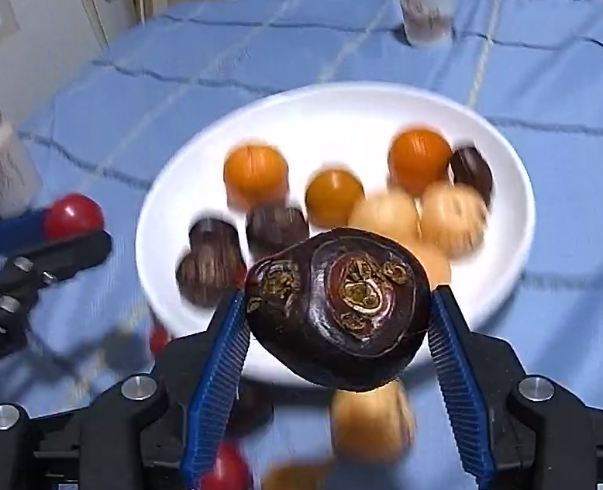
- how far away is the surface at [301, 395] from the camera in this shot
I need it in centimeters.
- About 25.0 cm.
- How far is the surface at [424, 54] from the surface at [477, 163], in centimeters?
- About 25.6 cm apart.
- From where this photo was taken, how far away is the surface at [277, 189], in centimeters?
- Maybe 32.8 cm.
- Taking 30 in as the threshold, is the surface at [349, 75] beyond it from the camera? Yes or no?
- no
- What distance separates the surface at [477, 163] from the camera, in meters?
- Its depth is about 0.278 m.
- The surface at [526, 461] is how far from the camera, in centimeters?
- Close to 6.3 cm.
